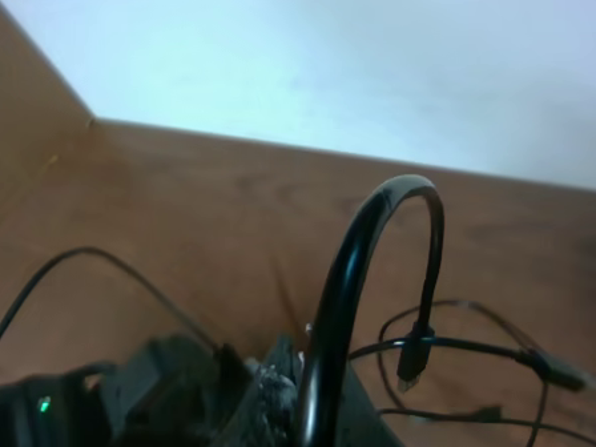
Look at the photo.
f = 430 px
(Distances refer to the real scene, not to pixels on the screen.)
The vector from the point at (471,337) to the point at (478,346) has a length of 1.4 cm.
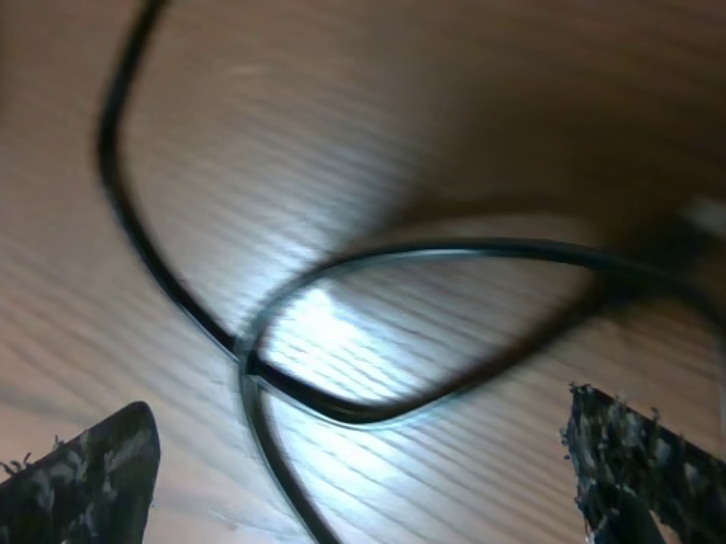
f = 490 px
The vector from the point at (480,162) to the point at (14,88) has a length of 14.2 cm.
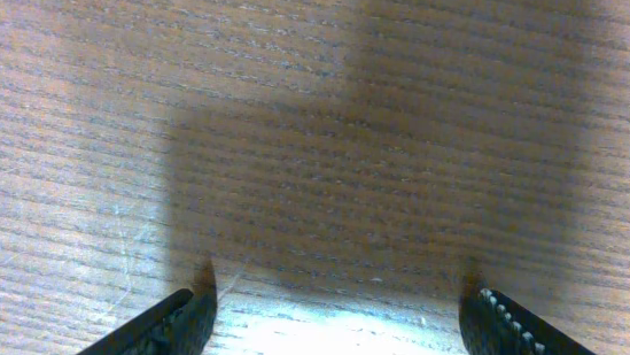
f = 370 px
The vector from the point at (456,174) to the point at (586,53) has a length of 4.1 cm.
